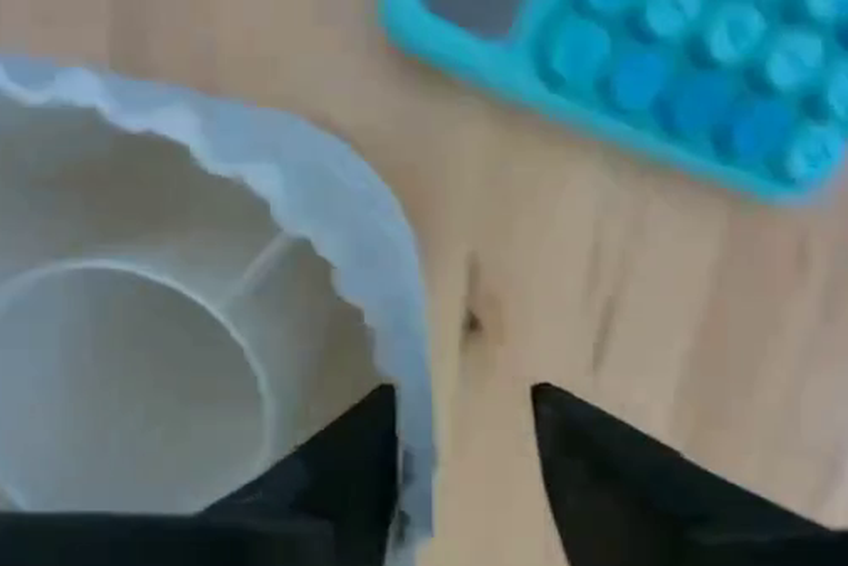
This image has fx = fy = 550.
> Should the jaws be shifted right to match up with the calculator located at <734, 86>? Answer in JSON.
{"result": true}
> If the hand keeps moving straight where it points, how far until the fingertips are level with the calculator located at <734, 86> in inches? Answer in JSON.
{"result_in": 3.6}
